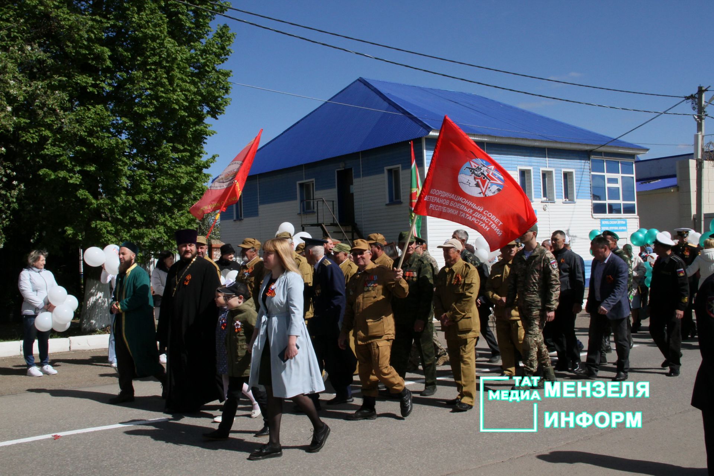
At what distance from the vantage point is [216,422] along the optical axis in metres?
6.12

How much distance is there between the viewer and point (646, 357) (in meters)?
9.54

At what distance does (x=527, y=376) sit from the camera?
282 inches

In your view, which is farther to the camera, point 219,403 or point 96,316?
point 96,316

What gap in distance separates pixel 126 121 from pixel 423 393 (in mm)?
9493

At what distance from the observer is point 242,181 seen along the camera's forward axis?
984 cm

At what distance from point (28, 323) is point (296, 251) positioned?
419 centimetres

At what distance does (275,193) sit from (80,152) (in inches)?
601

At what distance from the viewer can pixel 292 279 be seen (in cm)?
499

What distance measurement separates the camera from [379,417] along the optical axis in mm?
6238

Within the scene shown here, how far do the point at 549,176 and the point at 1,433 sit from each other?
22.4 metres

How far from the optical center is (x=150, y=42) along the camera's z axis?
13398 mm

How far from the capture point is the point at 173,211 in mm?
14164

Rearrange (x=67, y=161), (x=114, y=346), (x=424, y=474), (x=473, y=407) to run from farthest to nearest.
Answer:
(x=67, y=161)
(x=114, y=346)
(x=473, y=407)
(x=424, y=474)

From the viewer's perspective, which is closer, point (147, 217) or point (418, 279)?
point (418, 279)

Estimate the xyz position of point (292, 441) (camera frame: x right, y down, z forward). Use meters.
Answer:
(-0.59, 1.85, 5.42)

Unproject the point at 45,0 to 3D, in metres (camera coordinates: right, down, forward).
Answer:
(-6.48, -4.95, 12.45)

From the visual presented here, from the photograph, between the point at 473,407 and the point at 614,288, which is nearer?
the point at 473,407

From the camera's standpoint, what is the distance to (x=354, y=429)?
5.80 meters

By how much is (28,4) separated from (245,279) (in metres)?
9.52

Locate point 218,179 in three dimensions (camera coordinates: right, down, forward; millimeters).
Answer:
(-2410, -1013, 10398)

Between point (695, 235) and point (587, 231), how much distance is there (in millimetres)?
11918

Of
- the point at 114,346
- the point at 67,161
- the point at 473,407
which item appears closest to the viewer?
the point at 473,407
